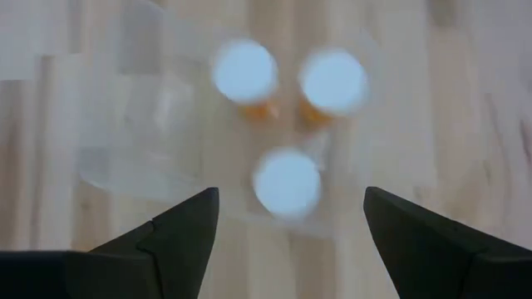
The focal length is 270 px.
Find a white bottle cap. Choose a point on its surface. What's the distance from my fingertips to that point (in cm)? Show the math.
Where the fingertips would meet: at (292, 196), depth ≈ 10.9 cm
White bottle cap: at (333, 77), depth ≈ 19.0 cm
Ahead = object depth - fingertip depth = 19.0 - 10.9 = 8.1 cm
Right of the fingertips ≈ 3.7 cm
Down from the fingertips ≈ -7.1 cm
Total distance = √(ahead² + right² + down²) = √(8.1² + 3.7² + (-7.1)²) = 11.4 cm
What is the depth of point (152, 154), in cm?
26.5
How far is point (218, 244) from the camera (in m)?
0.254
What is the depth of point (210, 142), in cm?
26.3
